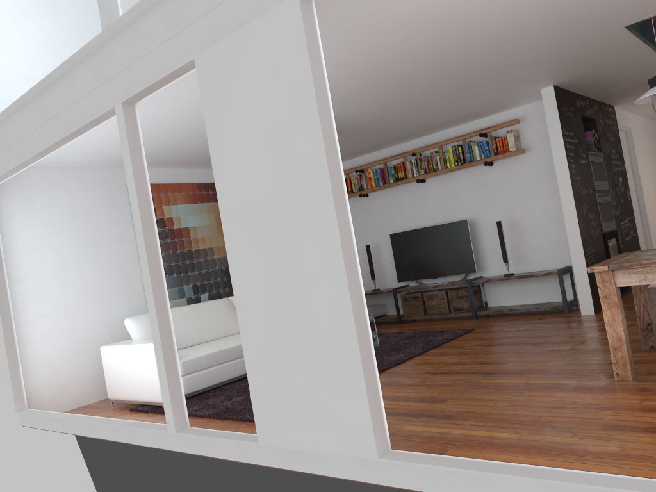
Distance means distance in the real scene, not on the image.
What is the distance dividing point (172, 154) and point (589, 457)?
16.9ft

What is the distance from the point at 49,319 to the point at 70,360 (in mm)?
481

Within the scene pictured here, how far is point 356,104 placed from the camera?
217 inches

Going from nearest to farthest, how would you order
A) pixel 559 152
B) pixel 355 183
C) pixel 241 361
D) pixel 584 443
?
pixel 584 443, pixel 241 361, pixel 559 152, pixel 355 183

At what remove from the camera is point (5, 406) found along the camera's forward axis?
21.2 feet

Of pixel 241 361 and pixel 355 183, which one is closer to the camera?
pixel 241 361

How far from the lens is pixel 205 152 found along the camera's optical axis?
255 inches

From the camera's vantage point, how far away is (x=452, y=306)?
747cm

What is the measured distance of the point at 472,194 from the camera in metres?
7.45

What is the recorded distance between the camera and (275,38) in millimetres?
2660

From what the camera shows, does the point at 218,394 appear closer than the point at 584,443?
No

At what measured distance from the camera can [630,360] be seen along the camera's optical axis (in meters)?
3.57

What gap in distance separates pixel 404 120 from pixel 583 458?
4721 millimetres

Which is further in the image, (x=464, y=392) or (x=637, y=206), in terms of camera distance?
(x=637, y=206)

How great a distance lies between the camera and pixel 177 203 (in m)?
7.06

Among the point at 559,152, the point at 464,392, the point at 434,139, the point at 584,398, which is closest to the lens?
the point at 584,398

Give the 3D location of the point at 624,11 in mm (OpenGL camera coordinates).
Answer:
(2193, 1738, -4205)

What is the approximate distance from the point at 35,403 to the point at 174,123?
304cm

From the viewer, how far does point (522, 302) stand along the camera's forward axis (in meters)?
7.15

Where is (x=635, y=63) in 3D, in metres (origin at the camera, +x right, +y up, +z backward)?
(3.14, 1.86, -5.81)

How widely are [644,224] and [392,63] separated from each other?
604cm

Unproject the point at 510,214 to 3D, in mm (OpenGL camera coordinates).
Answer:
(2298, 398, -7137)

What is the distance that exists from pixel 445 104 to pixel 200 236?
3408 millimetres
